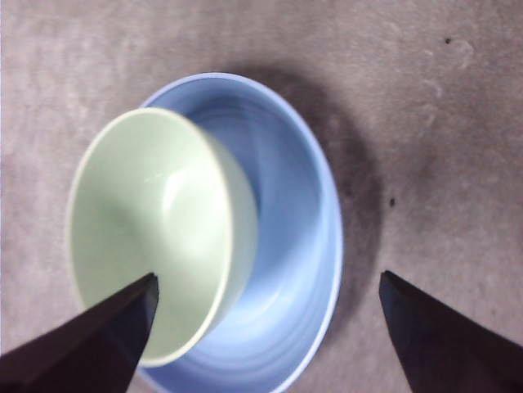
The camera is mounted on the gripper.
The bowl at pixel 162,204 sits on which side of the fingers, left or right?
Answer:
The side of the gripper that the bowl at pixel 162,204 is on is the left.
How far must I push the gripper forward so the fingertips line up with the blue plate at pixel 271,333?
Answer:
The blue plate at pixel 271,333 lies ahead of the gripper tips, along the gripper axis, by 6.8 centimeters.
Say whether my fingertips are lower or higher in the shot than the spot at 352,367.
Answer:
In the shot, the fingertips appear higher than the spot at 352,367.
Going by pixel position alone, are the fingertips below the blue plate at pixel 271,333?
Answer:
No.
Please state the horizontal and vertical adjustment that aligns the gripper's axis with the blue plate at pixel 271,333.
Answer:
To line the gripper up with the blue plate at pixel 271,333 in its own frame, it should move 0.1 centimeters right and 8.1 centimeters down.
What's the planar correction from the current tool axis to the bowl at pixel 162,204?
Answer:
To line the gripper up with the bowl at pixel 162,204 in its own frame, it should move 7.7 centimeters left and 3.0 centimeters down.
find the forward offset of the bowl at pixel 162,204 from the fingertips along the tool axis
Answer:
Ignoring sideways offset, the bowl at pixel 162,204 is ahead of the fingertips along the tool axis by 14.1 centimeters.
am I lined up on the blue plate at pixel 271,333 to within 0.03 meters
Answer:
no
